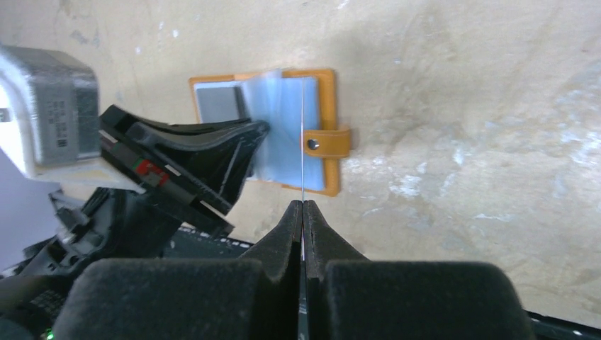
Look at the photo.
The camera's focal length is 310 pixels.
Where along the depth axis is the holder @ <328, 93>, counting from the camera (centimeters)? Tell me briefly.
Answer: Estimated at 23.4 cm.
If you measured from the camera, would the spot at pixel <408, 130> or the spot at pixel <358, 179> be closer? Answer in a sentence.
Answer: It's the spot at pixel <408, 130>.
Depth to the spot at pixel <197, 82>, please. Report lengths in centimeters. Tell me briefly.
Answer: Depth: 30.3 cm.
Which one is deeper in the image, the spot at pixel <187, 190> or the spot at pixel <59, 48>? Tell me briefly.
Answer: Looks like the spot at pixel <59, 48>.
Depth of the spot at pixel <379, 86> from the viewer (centimeters)? Answer in a sentence.
Answer: It's 21.5 cm away.
